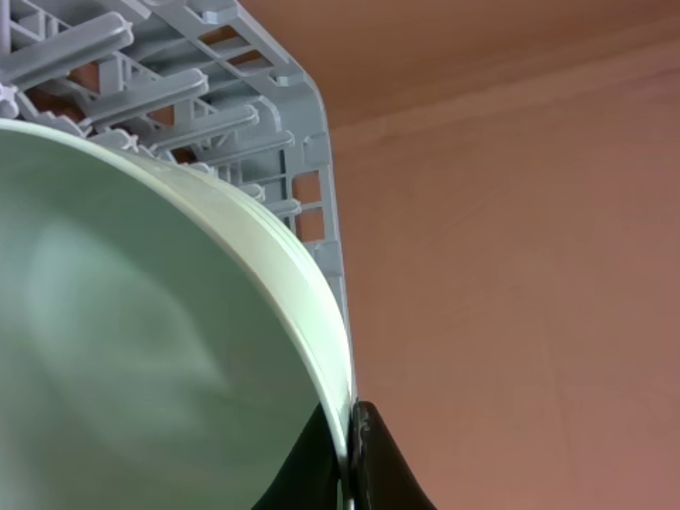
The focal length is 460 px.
Operator: Which is nearer to us in this shot, the pale green bowl seen at (80, 326) or the spot at pixel (632, 82)?
Robot: the pale green bowl seen at (80, 326)
Operator: In this image, is the spot at pixel (594, 98) over 310 mm away from the camera?
Robot: yes
Operator: How far is the spot at pixel (14, 40) from me, looking through this camera (millimetres)?
Robot: 219 mm
Operator: Estimate the distance from the camera to the spot at pixel (353, 87). Measure in millimetres.
Robot: 451 mm
Operator: The spot at pixel (582, 391) is how far from the camera (millimetres)?
Robot: 431 mm
Operator: depth from camera for the spot at pixel (616, 165)
Measure in millimetres.
Robot: 433 mm
Operator: Could you estimate how far the spot at pixel (560, 218) is from the camera (millimetres)?
Robot: 447 mm
Operator: For the log: distance between the spot at pixel (14, 40) and the pale green bowl seen at (80, 326) (millimetres)?
Robot: 173 mm
